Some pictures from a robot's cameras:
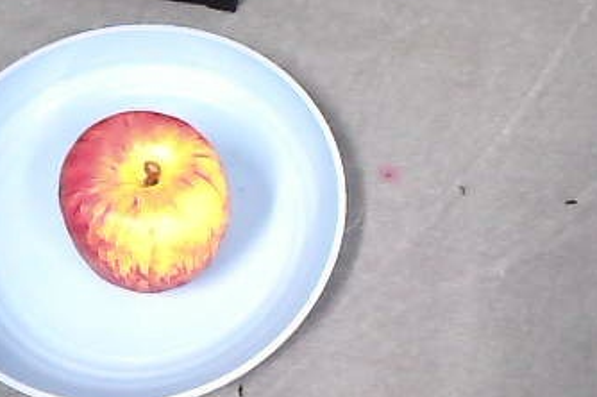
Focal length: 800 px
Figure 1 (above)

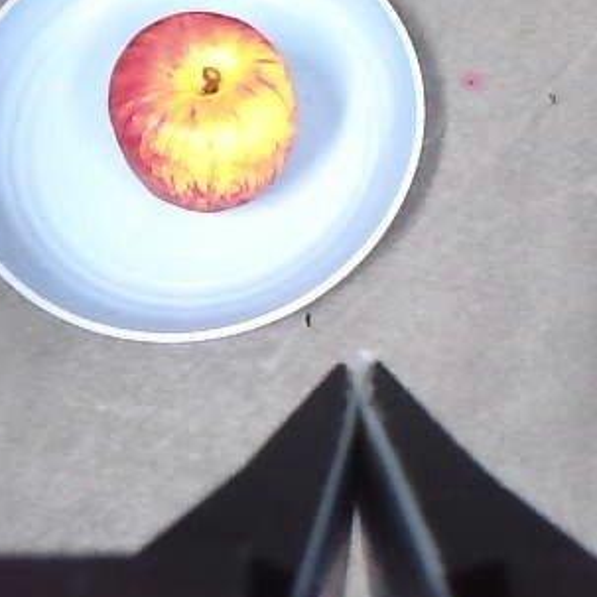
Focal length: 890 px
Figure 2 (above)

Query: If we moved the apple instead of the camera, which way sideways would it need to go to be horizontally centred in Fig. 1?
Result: right
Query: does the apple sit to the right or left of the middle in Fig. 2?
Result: left
